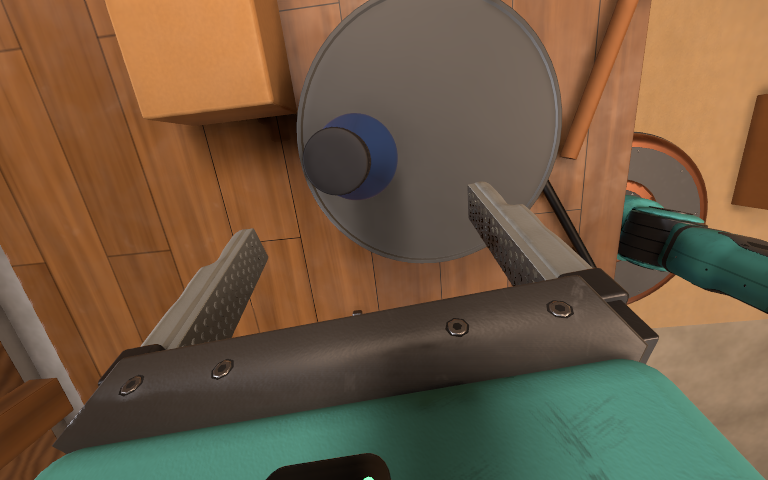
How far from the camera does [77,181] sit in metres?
0.485

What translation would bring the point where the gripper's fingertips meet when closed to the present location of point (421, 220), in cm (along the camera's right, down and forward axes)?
(5.8, -1.5, 21.0)

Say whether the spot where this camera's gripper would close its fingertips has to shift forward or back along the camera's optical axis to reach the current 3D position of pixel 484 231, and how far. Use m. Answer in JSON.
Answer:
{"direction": "back", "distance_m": 0.022}

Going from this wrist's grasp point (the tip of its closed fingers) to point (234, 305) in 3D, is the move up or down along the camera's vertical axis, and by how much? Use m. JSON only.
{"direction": "down", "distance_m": 0.036}

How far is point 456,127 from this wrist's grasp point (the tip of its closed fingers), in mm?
234

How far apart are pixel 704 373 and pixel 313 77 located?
7.914ft

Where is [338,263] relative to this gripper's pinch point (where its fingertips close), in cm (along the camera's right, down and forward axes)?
(-7.1, 5.2, 36.7)

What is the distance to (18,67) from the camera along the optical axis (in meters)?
0.436

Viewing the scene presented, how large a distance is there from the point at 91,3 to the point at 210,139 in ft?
0.755

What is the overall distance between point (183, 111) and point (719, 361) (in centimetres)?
252.5

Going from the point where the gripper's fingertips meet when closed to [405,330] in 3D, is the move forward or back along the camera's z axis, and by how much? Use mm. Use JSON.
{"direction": "back", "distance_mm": 91}

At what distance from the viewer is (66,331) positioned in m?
0.573

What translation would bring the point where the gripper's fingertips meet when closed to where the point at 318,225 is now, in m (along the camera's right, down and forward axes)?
(-0.102, -0.016, 0.347)

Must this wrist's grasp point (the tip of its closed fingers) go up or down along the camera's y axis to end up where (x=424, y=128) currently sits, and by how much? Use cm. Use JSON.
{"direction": "up", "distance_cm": 11.9}

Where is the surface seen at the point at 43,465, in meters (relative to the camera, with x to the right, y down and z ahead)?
(-0.699, 0.463, 0.591)

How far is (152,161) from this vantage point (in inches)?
18.62

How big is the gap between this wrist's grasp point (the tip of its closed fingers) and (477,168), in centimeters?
23.8

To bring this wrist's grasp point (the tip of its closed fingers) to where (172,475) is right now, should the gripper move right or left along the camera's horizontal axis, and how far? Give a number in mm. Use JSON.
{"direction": "left", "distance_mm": 22}

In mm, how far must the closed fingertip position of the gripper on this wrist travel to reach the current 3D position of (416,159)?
213

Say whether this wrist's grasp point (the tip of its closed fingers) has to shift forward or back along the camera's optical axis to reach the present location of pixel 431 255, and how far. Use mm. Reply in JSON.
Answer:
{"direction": "forward", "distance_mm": 223}
